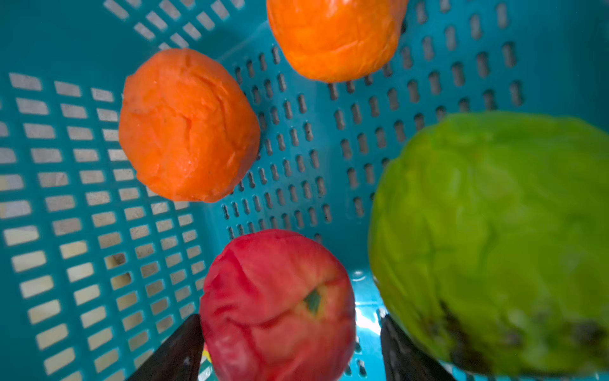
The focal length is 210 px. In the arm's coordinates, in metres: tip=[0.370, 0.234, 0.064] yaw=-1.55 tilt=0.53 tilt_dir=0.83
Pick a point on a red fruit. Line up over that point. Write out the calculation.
Red fruit: at (277, 297)
Going straight down, the gripper lands at: (292, 323)
Gap right in the picture ≈ 0.001 m
Gap up in the picture ≈ 0.021 m
Picture right, in the arm's axes = (cos(yaw), sin(yaw)) = (cos(-1.55), sin(-1.55)) = (0.021, -1.000)
Picture up, in the arm's axes = (-sin(yaw), cos(yaw)) = (1.000, 0.021)
Move = gap right × picture right + gap up × picture up = 0.001 × (0.021, -1.000) + 0.021 × (1.000, 0.021) = (0.021, -0.001) m
New position = tip + move = (0.370, 0.234) + (0.021, -0.001) = (0.391, 0.233) m
Length of the move = √(0.021² + (-0.001)²) = 0.021 m
Lined up before the move (within 0.02 m)? 0.021 ≥ 0.02, so no
